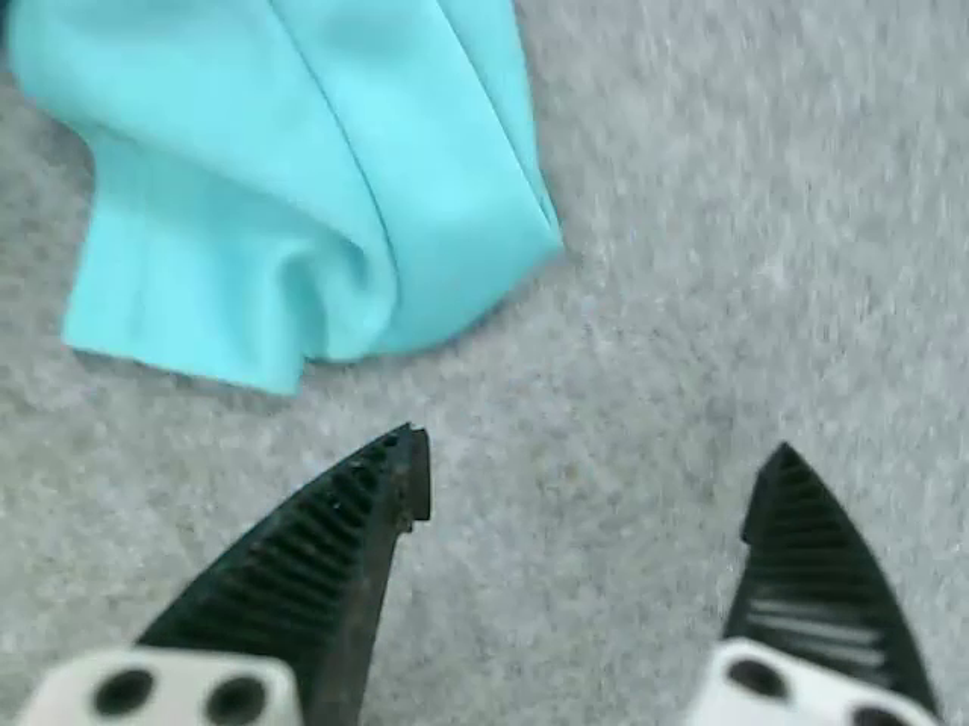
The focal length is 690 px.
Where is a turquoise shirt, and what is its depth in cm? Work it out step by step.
Position in the image: (303, 182)
Endpoints: (94, 196), (548, 196)
Apparent size = 548 − 94 = 454 px
Real size ≈ 13.1 cm
Distance = focal length × real size ÷ apparent size = 690 × 13.1 ÷ 454 = 19.9 cm
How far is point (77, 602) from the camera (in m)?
0.21
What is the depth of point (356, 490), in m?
0.11
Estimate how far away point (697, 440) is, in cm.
26.3
